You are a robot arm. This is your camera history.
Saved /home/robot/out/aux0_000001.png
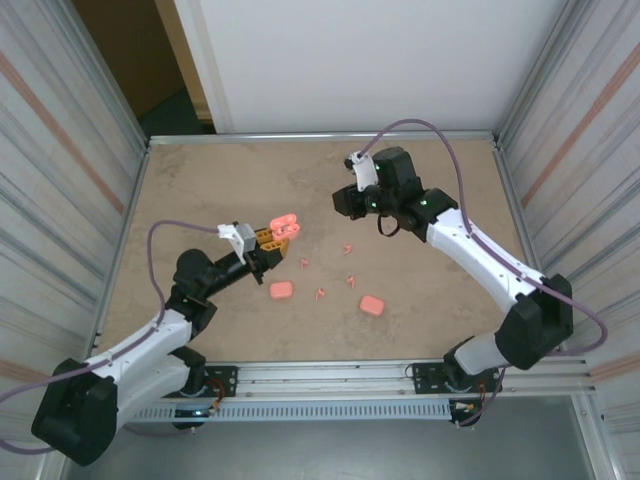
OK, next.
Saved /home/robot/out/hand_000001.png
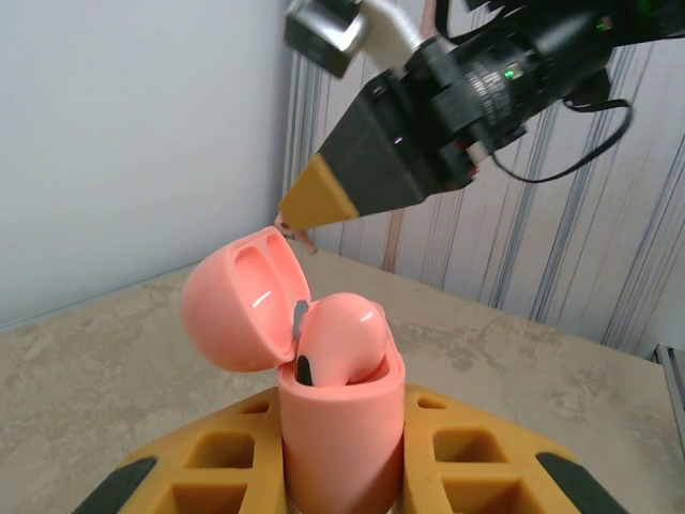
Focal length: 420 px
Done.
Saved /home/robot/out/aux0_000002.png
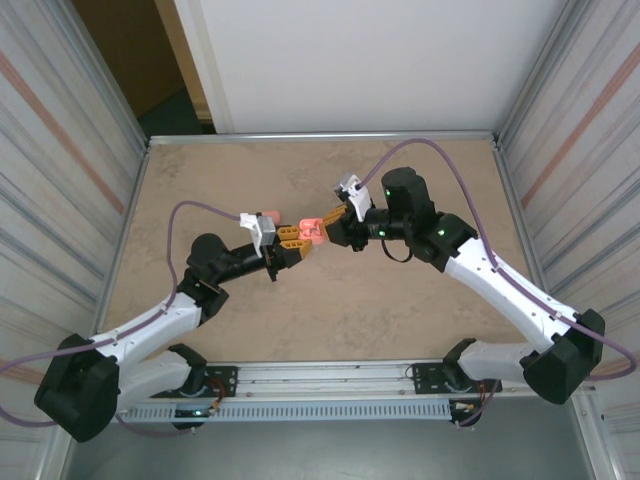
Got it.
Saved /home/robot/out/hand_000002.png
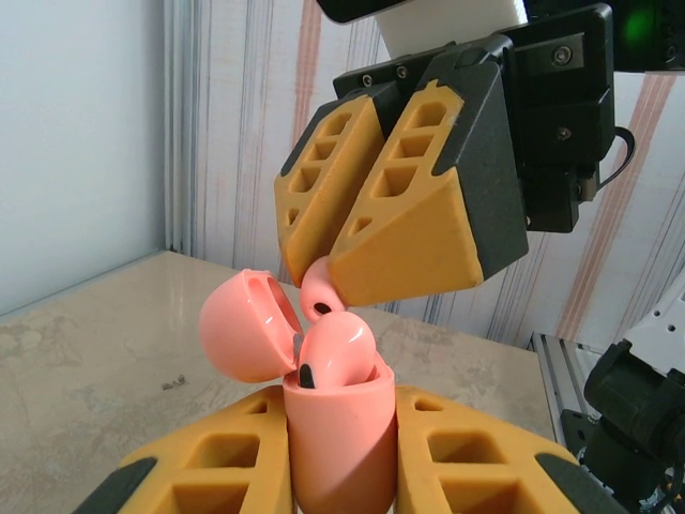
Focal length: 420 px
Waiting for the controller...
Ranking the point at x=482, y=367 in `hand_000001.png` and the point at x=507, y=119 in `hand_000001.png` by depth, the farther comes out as the point at x=482, y=367 in `hand_000001.png`.
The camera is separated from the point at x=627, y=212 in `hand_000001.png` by 63.6 cm.
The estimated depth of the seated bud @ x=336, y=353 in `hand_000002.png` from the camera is 7.6 cm.
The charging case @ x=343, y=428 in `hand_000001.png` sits 6.0 cm from the camera.
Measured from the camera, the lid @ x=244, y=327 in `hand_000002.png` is 7.1 cm away.
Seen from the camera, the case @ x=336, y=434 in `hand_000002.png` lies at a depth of 6.9 cm.
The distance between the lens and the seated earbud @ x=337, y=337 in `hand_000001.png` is 6.7 cm.
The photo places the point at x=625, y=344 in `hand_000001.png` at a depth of 67.8 cm.
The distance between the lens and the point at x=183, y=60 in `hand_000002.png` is 77.7 cm.
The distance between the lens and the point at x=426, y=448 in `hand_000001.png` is 6.4 cm.
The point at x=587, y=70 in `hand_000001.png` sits 22.6 cm from the camera.
